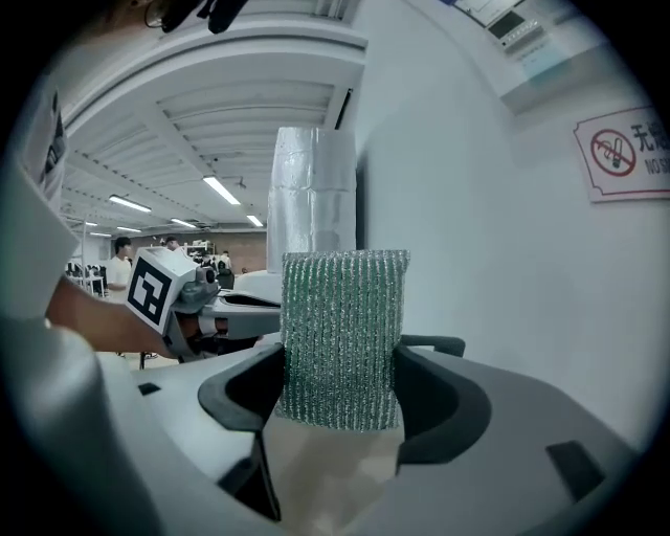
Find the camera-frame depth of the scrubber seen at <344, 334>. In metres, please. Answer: About 0.101 m.
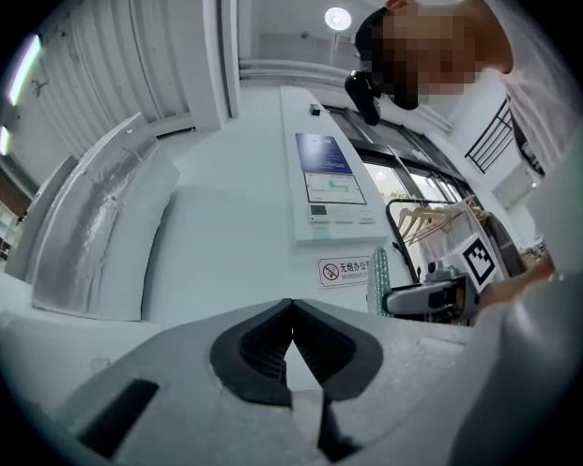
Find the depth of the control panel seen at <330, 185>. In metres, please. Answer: About 0.683 m.
